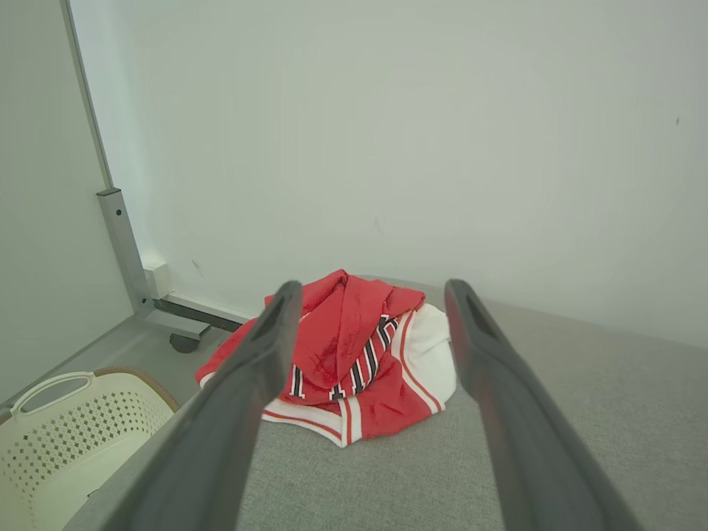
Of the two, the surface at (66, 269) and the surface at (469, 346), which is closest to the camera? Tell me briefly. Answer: Looks like the surface at (469, 346).
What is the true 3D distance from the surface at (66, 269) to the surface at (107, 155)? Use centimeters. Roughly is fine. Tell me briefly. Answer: About 25 cm, straight-line.
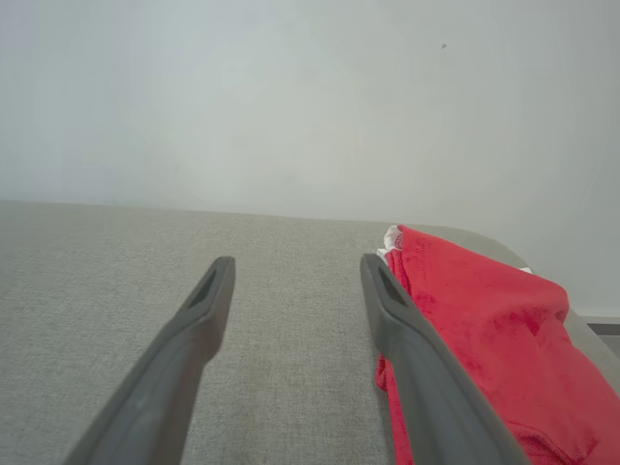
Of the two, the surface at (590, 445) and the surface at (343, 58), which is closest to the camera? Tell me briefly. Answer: Looks like the surface at (590, 445).
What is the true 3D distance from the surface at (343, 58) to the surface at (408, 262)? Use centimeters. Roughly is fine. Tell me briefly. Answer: About 34 cm, straight-line.
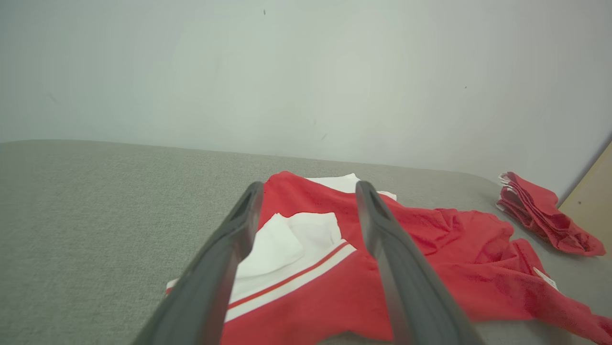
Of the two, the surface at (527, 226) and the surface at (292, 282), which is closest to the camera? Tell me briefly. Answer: Looks like the surface at (292, 282).
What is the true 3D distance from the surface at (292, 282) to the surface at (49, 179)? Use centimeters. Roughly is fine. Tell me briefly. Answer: About 32 cm, straight-line.
